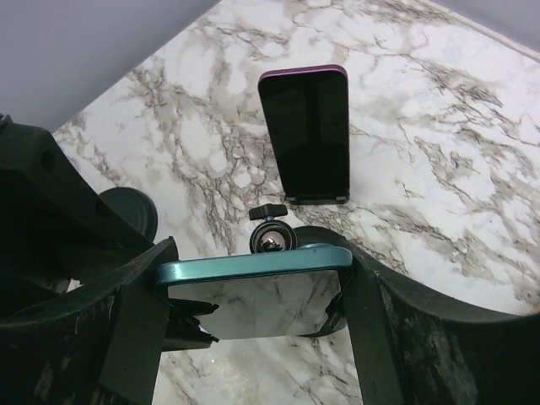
Do you know how wide the purple-edged phone @ [305, 100] is? A rough figure will do.
Around 7 cm.
Which sits closer to the camera, the teal slab-shaped phone @ [276, 293] or the purple-edged phone @ [305, 100], in this frame?
The teal slab-shaped phone.
So how far is the purple-edged phone @ [305, 100] from the teal slab-shaped phone @ [276, 293]? A rough figure will do.
Around 19 cm.
